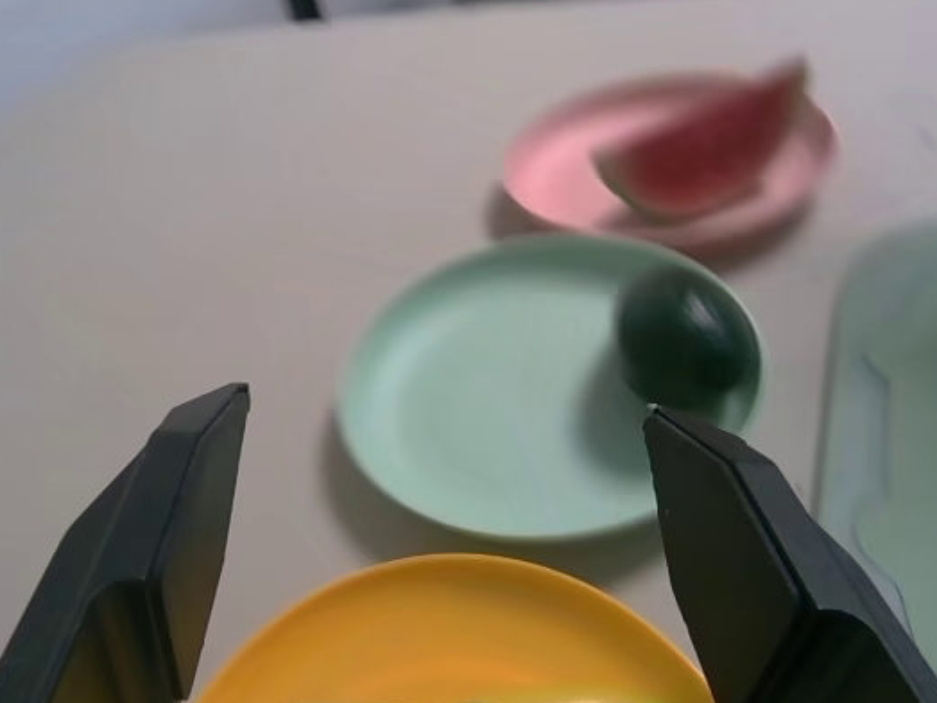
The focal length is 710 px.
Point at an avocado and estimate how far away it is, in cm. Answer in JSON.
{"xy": [685, 336], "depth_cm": 27.9}
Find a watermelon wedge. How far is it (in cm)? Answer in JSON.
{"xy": [688, 165], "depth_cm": 37.3}
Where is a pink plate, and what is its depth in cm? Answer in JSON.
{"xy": [550, 174], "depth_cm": 43.4}
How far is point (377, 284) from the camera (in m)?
0.417
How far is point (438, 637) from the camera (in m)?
0.252
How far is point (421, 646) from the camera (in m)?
0.251
